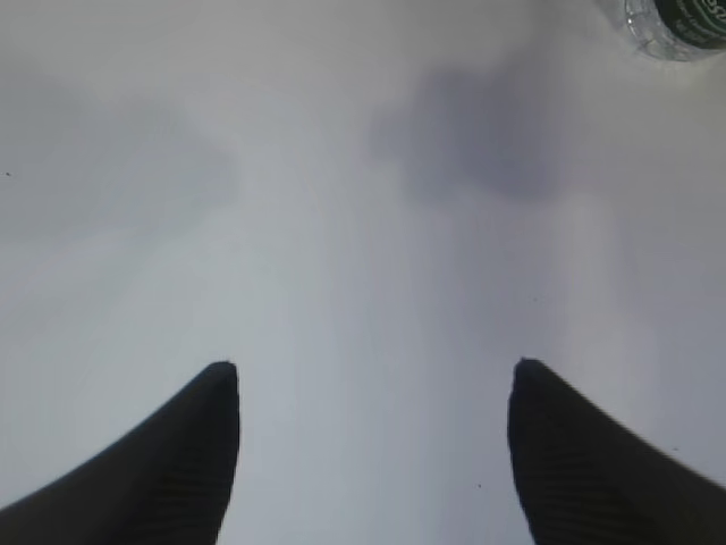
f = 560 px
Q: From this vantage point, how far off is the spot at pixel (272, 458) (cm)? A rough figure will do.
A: 28 cm
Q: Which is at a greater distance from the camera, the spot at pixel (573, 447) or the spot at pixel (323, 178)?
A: the spot at pixel (323, 178)
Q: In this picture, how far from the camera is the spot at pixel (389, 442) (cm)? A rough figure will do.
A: 29 cm
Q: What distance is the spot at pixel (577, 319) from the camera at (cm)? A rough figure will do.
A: 29 cm
